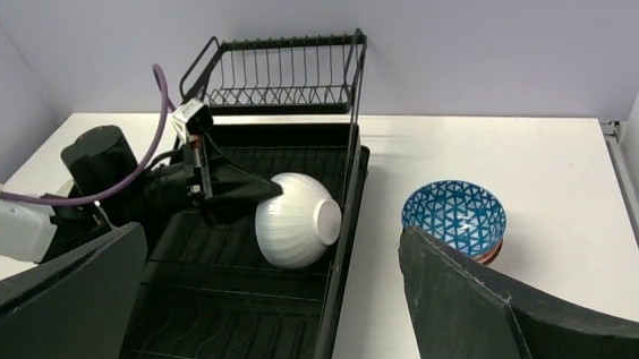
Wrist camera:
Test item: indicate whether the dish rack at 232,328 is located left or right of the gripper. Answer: left
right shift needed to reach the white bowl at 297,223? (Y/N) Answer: Y
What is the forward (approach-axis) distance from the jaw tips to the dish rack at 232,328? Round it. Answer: 13 centimetres
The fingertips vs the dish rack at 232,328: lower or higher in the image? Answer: higher
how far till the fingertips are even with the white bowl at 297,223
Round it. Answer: 21 centimetres
